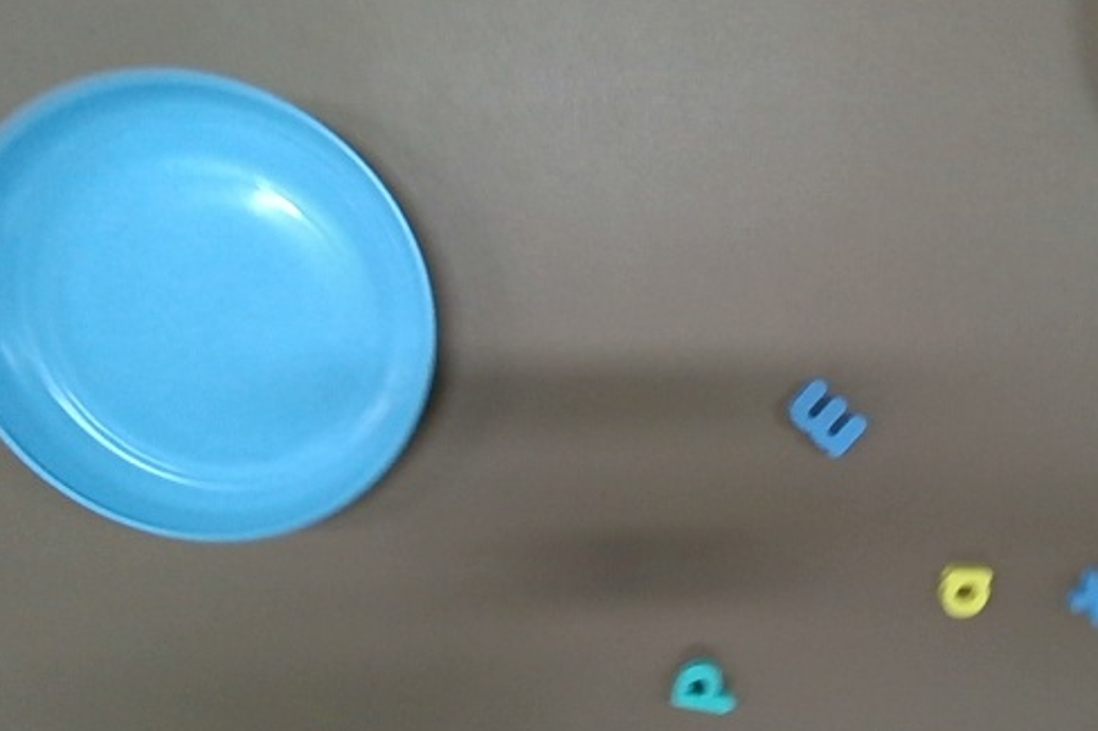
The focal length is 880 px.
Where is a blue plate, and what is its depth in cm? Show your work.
Pixel: (192, 311)
Opposite edges: (193, 73), (193, 538)
Size in pixels = 538 - 73 = 465 px
Real size ≈ 19.8 cm
Distance from the camera = focal length * real size / size in pixels = 880 * 19.8 / 465 = 37.5 cm
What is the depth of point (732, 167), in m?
0.398
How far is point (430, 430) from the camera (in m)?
0.412
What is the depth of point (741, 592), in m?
0.448
